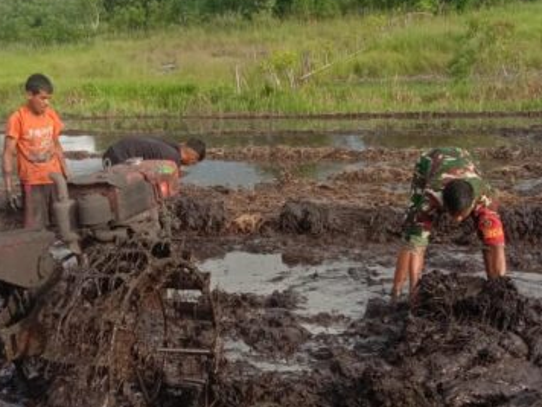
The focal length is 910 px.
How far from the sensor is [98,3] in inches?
1687

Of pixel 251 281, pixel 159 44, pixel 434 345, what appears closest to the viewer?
pixel 434 345

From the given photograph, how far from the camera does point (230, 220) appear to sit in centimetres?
984

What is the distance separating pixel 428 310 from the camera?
6437 mm

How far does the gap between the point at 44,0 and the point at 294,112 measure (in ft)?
96.2

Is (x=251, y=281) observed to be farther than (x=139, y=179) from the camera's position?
Yes

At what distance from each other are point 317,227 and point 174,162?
12.6 feet

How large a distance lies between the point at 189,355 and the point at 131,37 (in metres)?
33.0

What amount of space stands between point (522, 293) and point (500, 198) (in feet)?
11.0

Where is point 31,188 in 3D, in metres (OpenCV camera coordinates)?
(-1.83, -0.11, 6.81)

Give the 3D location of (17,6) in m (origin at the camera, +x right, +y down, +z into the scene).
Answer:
(-12.67, -9.81, 44.13)

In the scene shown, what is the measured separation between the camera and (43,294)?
15.5 feet

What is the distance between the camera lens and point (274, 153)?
50.2ft

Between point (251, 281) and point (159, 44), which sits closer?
point (251, 281)

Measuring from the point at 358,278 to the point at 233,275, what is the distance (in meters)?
1.13

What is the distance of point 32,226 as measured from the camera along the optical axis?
6.73 meters

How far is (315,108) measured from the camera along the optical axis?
20097mm

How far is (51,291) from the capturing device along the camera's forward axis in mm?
4645

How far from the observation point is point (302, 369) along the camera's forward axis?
19.2ft

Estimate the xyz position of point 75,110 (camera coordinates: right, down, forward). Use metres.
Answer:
(-4.90, -2.32, 22.39)

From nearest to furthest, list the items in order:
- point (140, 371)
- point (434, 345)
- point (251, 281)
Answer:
point (140, 371) → point (434, 345) → point (251, 281)

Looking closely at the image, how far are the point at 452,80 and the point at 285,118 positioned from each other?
4.45 metres

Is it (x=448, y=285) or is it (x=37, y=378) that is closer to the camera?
(x=37, y=378)
